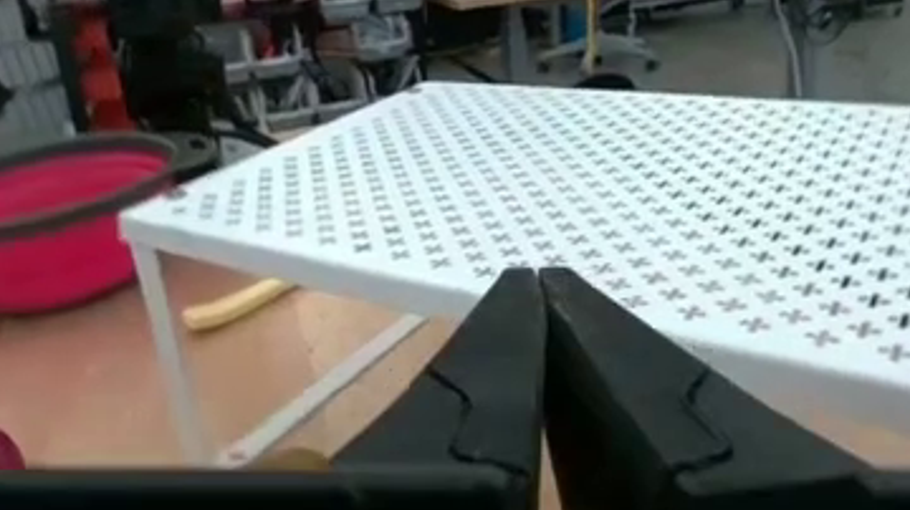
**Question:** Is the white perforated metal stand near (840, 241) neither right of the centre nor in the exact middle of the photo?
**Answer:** No

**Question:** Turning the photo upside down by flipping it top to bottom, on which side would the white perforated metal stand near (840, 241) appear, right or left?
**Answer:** Right

